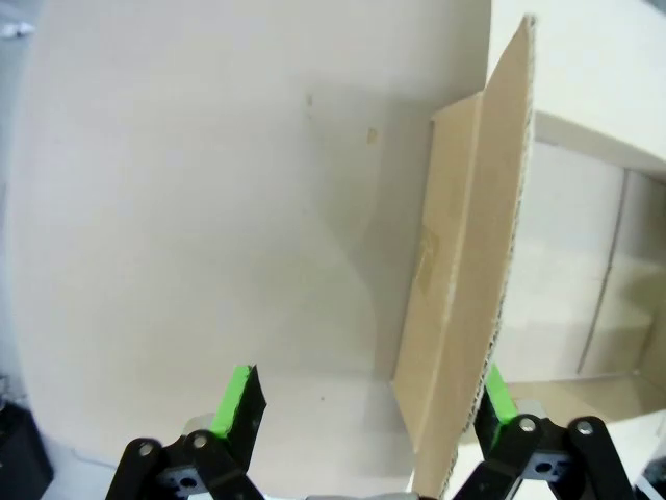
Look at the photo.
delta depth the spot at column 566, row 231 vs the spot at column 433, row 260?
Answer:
Around 5.2 centimetres.
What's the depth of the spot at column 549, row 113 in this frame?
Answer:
Around 20.6 centimetres.
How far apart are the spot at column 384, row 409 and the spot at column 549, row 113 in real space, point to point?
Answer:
Around 30.4 centimetres.
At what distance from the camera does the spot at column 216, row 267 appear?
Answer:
Around 31.8 centimetres.
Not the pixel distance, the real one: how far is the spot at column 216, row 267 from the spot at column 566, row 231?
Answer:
Around 33.0 centimetres.
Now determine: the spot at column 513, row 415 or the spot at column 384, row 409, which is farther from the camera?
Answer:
The spot at column 384, row 409.
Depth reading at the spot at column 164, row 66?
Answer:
Around 28.0 centimetres.
